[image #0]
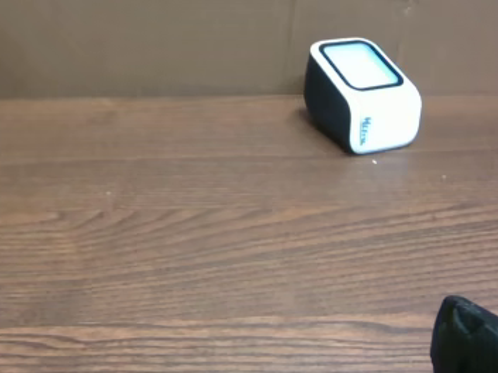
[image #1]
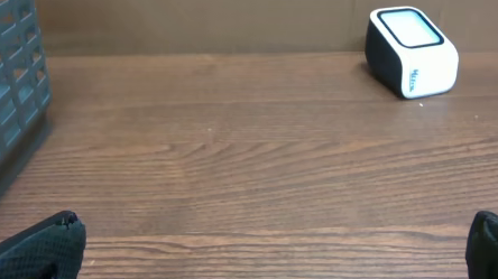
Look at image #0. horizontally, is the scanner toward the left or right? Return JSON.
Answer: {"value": "right"}
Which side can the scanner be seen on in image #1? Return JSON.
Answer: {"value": "right"}
